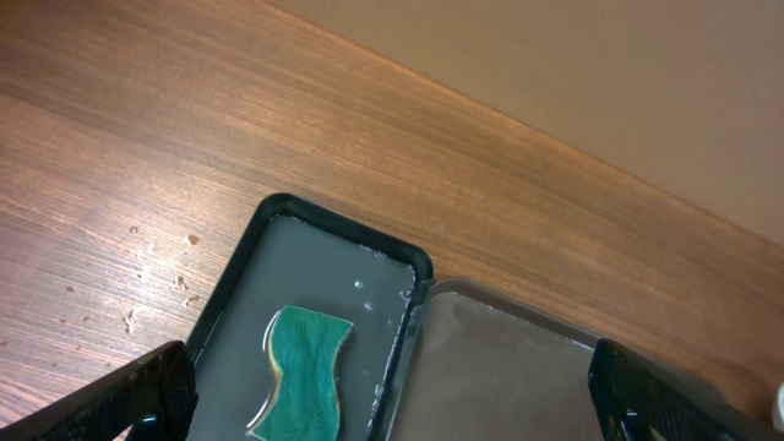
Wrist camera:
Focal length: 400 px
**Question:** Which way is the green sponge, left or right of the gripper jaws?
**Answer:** left

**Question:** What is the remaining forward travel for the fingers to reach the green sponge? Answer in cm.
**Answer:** 15.7 centimetres

